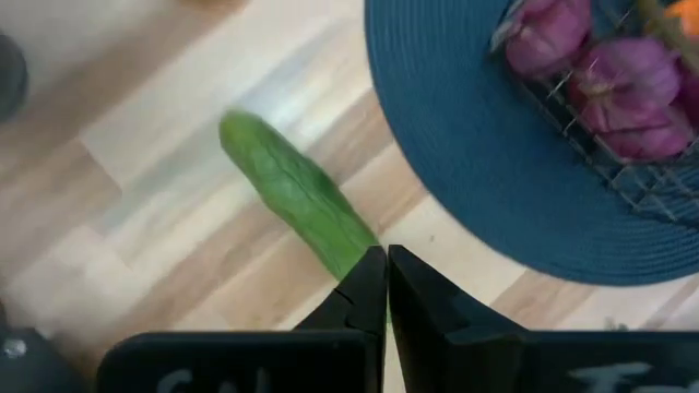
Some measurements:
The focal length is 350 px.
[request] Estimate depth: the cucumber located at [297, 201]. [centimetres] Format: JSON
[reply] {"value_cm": 20.6}
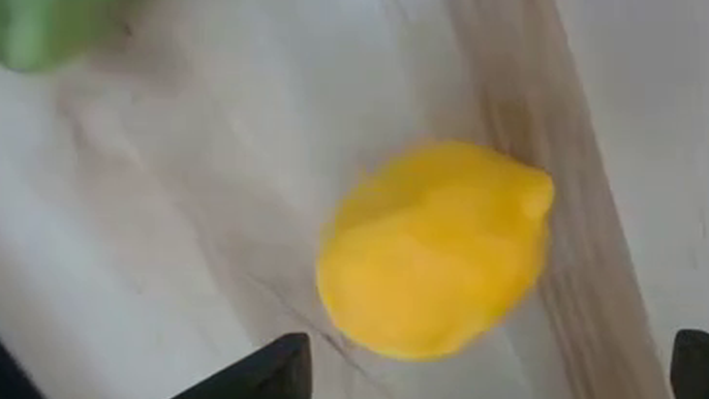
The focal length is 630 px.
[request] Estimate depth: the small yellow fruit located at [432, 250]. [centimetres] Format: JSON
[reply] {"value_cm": 14.8}
